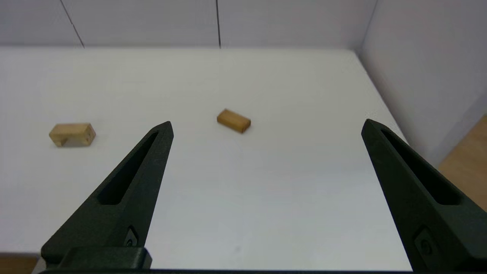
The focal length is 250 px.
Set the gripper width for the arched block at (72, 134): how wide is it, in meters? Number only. 0.043
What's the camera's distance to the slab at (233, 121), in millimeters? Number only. 444
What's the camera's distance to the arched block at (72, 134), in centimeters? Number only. 41.0
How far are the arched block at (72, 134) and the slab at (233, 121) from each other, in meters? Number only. 0.274
